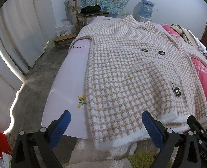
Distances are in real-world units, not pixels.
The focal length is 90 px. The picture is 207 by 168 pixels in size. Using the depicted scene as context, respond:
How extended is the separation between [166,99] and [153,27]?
1.654ft

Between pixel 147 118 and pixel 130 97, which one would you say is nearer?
pixel 147 118

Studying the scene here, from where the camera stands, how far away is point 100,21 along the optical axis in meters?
0.45

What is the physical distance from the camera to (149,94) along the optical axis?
0.556 feet

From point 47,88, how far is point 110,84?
0.76m

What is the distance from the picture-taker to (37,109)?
0.60 metres

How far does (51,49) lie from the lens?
1.06 metres

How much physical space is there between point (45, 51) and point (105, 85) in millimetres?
1331

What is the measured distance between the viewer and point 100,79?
7.68 inches

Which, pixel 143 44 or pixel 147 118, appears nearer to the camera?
pixel 147 118

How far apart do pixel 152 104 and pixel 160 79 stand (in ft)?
0.20

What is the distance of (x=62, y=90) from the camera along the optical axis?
7.81 inches

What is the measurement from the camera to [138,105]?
0.16m

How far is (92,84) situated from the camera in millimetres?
187

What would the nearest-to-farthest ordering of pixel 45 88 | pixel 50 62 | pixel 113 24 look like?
1. pixel 113 24
2. pixel 45 88
3. pixel 50 62

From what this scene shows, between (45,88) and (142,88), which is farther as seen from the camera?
(45,88)

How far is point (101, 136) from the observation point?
13.7 centimetres

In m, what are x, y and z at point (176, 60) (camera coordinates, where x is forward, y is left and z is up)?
(0.248, -0.289, 0.097)

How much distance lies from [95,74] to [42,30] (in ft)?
4.91

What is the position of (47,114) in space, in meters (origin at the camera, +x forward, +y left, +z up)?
(0.168, 0.135, -0.072)

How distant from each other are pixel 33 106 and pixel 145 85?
89.2 centimetres

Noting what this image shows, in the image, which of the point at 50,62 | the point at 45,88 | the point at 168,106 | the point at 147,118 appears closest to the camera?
the point at 147,118

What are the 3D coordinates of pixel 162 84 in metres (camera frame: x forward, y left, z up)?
(0.156, -0.127, -0.001)
